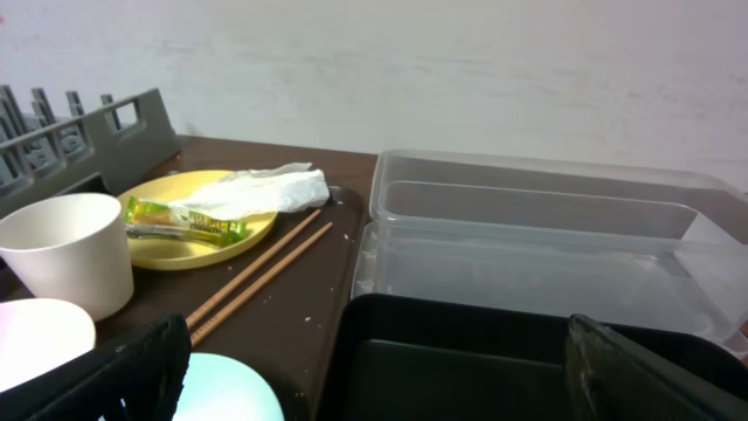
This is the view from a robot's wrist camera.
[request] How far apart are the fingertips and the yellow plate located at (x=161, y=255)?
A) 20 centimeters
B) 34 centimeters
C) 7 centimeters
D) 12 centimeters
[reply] B) 34 centimeters
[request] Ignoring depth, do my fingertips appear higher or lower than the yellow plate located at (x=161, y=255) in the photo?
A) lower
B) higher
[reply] A) lower
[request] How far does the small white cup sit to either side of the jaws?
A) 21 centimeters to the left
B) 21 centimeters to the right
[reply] A) 21 centimeters to the left
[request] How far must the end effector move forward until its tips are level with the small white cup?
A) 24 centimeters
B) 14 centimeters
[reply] B) 14 centimeters
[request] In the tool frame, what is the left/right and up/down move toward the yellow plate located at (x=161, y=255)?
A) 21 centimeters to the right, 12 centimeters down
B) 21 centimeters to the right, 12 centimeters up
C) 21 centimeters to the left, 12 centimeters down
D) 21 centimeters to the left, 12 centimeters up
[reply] C) 21 centimeters to the left, 12 centimeters down
